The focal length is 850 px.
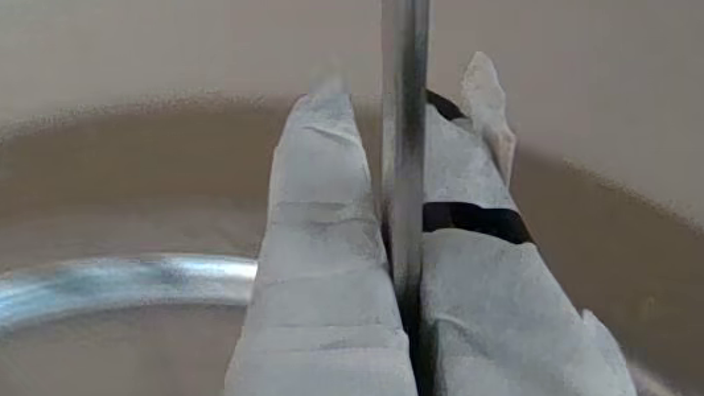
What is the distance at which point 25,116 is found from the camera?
0.177m

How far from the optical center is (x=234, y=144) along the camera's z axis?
0.564ft

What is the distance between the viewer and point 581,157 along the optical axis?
177mm

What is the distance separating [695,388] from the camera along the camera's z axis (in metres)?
0.154

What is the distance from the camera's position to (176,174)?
168mm

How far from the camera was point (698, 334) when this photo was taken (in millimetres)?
159

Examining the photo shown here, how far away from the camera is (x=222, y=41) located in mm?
188

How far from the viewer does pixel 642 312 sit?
0.160 metres

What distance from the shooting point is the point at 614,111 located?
18.4 centimetres
